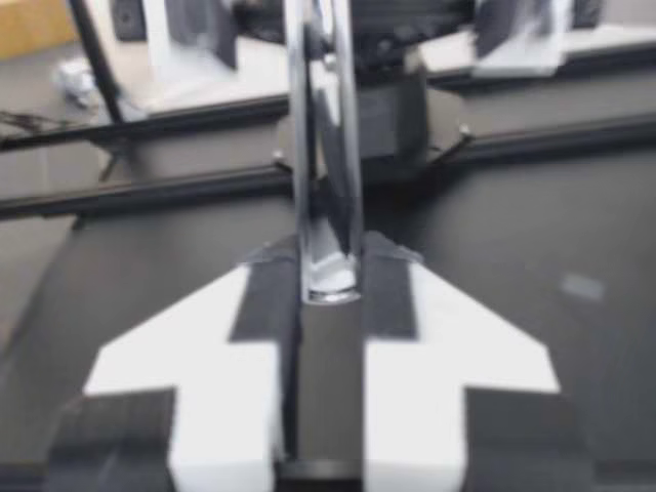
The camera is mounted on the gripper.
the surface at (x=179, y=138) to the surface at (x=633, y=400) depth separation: 420 millimeters
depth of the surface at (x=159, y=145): 827 millimeters
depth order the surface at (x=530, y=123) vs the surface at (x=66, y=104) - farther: the surface at (x=66, y=104)
